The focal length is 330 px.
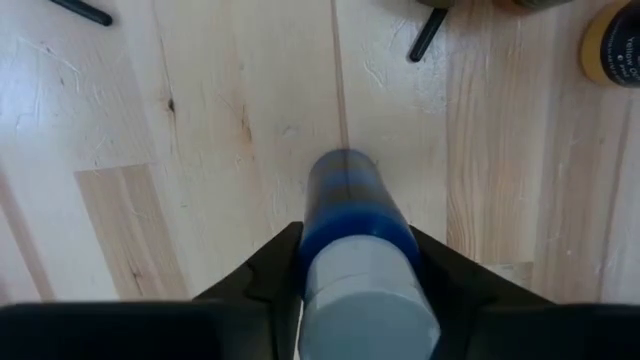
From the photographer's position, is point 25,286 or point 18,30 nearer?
point 18,30

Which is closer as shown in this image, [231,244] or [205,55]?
[205,55]

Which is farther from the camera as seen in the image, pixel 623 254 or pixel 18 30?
pixel 623 254

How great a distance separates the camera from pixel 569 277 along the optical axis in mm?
165

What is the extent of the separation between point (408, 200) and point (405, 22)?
0.255ft

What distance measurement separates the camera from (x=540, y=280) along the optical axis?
0.166 m

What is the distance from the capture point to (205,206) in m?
0.159

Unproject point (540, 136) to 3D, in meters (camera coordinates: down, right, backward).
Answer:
(-0.020, 0.098, -0.144)

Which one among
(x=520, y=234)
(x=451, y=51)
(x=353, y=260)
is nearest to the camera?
(x=353, y=260)

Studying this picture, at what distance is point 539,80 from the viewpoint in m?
0.136

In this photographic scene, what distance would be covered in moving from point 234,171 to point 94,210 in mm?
76

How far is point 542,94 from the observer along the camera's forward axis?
138mm

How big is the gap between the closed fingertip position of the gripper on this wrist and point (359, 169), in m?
0.025

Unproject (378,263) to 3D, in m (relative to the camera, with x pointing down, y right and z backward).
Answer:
(0.016, 0.012, -0.064)

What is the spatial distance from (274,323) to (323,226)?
2.5cm

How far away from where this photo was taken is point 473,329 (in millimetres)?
61

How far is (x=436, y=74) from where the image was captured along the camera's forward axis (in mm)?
137

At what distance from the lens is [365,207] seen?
8.1 centimetres

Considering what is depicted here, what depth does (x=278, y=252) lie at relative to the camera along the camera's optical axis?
0.266ft

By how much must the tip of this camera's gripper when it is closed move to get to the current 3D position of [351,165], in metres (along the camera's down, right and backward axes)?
(-0.024, 0.001, -0.014)

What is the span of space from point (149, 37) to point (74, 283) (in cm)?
13.8

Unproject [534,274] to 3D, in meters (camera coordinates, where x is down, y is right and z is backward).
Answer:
(0.048, 0.110, -0.165)

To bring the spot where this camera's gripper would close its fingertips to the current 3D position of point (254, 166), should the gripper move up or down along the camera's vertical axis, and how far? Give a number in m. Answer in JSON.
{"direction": "up", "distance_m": 0.025}

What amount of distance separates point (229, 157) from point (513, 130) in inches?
5.06

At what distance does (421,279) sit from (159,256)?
141 mm

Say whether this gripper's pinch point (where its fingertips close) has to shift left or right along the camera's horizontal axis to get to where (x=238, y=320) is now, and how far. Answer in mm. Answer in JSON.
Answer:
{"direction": "left", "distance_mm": 21}

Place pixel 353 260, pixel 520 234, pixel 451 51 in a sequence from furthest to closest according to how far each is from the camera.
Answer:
pixel 520 234
pixel 451 51
pixel 353 260
